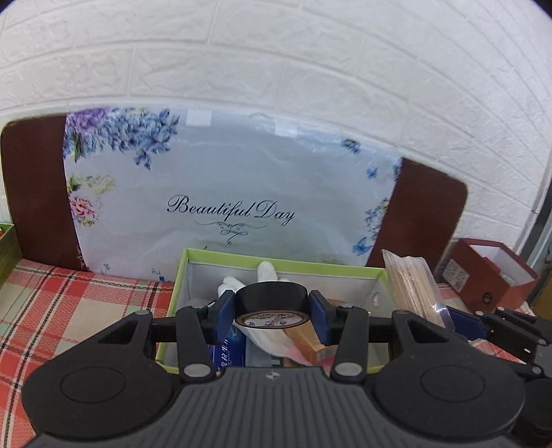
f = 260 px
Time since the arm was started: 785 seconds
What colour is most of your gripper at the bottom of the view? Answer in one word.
Black
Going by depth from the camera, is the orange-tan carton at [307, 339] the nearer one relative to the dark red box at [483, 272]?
yes
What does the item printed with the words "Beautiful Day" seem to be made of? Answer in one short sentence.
It seems to be made of thin plastic.
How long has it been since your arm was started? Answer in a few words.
785 seconds
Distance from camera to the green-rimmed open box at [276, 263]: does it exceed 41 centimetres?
no
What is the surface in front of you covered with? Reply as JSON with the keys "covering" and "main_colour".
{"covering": "patterned cloth", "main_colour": "red"}
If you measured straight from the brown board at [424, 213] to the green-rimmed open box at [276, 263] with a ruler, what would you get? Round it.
29 centimetres
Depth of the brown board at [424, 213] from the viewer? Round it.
40 centimetres
